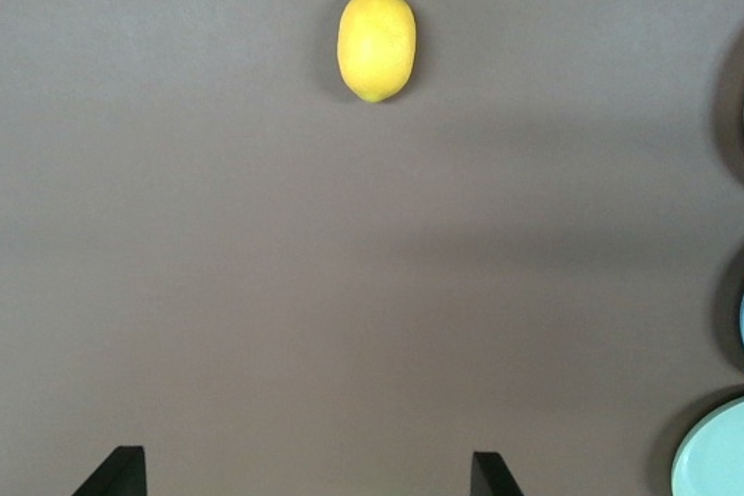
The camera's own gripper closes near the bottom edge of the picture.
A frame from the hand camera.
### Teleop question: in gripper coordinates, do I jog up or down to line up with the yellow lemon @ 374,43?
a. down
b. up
b.

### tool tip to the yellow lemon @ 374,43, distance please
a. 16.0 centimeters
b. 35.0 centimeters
b.

